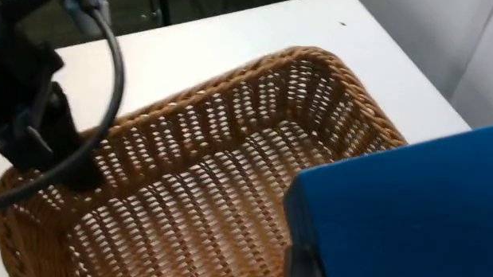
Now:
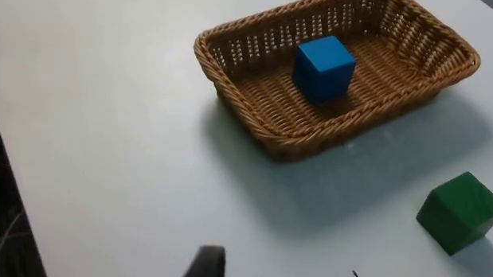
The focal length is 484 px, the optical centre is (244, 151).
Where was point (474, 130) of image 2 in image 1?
out of view
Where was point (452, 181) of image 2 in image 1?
out of view
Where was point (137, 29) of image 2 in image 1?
hidden
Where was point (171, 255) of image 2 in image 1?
out of view
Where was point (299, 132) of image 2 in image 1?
out of view
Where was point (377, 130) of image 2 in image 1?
out of view
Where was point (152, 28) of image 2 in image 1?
hidden
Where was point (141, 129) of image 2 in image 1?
out of view
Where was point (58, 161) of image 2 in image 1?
out of view
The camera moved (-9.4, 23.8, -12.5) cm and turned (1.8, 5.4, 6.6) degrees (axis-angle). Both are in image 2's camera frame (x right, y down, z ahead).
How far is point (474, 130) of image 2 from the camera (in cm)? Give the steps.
Same point in image 1: out of view, so can't triangulate
Depth by eye: about 58.1 cm
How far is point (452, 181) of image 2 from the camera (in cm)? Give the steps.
Same point in image 1: out of view, so can't triangulate
Depth by eye: about 46.5 cm
